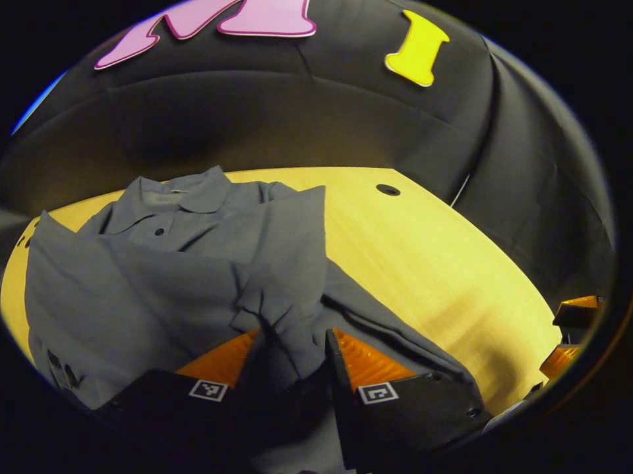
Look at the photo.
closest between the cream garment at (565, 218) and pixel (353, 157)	No cream garment in this image
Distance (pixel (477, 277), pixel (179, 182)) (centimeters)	52.2
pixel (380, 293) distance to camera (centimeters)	20.4
